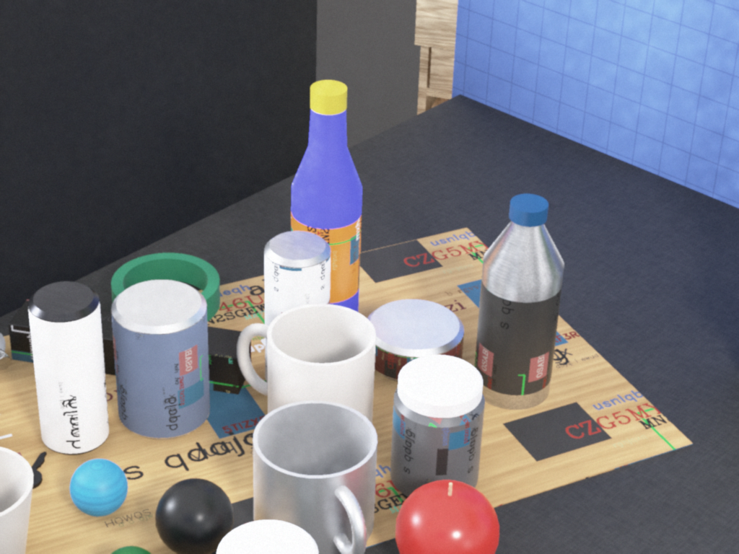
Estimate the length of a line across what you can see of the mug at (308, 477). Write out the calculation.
True size: about 8.8 cm
Edges: (253, 477), (375, 477)
Size in pixels = 375 - 253 = 122 px
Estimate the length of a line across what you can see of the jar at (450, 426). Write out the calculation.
True size: about 6.7 cm
Edges: (393, 424), (482, 428)
Size in pixels = sqrt((482 - 393)^2 + (428 - 424)^2) = 89 px
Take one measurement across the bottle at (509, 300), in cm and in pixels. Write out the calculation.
True size: about 6.3 cm
Edges: (480, 297), (558, 306)
Size in pixels = sqrt((558 - 480)^2 + (306 - 297)^2) = 79 px
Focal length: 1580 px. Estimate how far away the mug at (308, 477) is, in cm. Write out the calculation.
Distance from the camera = focal length * true size / size in pixels = 1580 * 8.8 / 122 = 114.0 cm
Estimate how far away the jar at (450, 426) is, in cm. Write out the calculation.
Distance from the camera = focal length * true size / size in pixels = 1580 * 6.7 / 89 = 118.9 cm
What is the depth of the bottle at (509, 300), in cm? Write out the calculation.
Distance from the camera = focal length * true size / size in pixels = 1580 * 6.3 / 79 = 126.0 cm
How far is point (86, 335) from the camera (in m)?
1.183
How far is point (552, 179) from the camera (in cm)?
164.5
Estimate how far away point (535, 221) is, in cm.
123.1
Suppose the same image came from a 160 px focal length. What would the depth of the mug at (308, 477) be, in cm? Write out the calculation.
Distance from the camera = focal length * true size / size in pixels = 160 * 8.8 / 122 = 11.5 cm
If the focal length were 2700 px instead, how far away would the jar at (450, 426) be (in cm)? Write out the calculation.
Distance from the camera = focal length * true size / size in pixels = 2700 * 6.7 / 89 = 203.3 cm
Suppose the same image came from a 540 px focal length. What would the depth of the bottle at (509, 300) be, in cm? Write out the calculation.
Distance from the camera = focal length * true size / size in pixels = 540 * 6.3 / 79 = 43.1 cm
